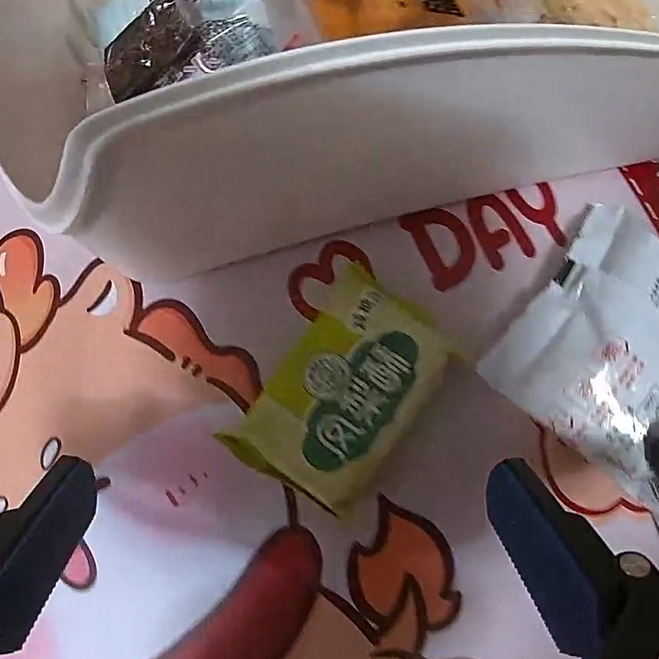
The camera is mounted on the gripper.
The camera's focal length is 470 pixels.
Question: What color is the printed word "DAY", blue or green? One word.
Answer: Red

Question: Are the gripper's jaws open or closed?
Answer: The gripper's jaws are open.

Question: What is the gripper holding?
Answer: nothing

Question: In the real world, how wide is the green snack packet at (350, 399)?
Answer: about 3.9 cm

